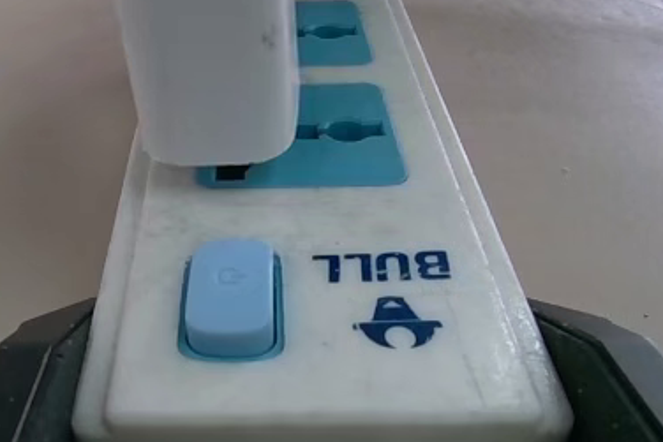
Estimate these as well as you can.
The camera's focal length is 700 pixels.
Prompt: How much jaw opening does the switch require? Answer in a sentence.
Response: It's about 1.2 cm across.

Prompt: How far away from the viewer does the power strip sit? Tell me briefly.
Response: 7.8 cm or so.

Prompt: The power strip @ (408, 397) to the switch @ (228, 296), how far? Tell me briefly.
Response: Around 2.5 cm.

